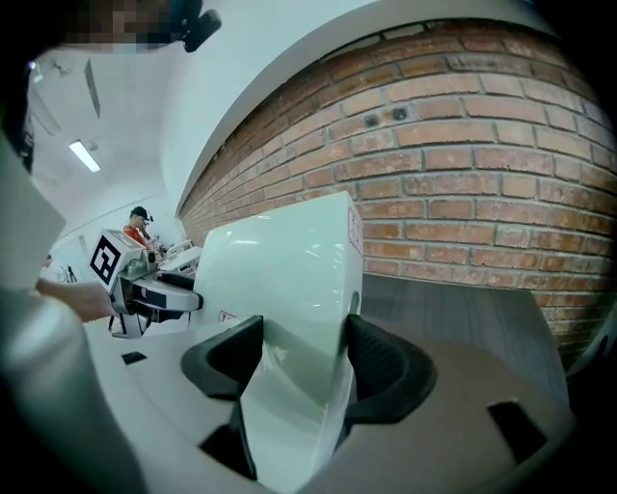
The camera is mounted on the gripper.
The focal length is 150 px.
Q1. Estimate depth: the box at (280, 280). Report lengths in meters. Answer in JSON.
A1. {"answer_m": 0.101}

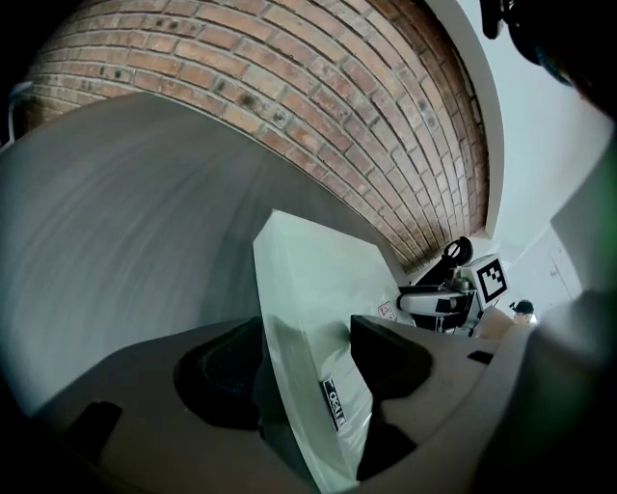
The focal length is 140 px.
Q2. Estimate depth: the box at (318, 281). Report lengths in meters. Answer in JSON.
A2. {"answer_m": 0.106}

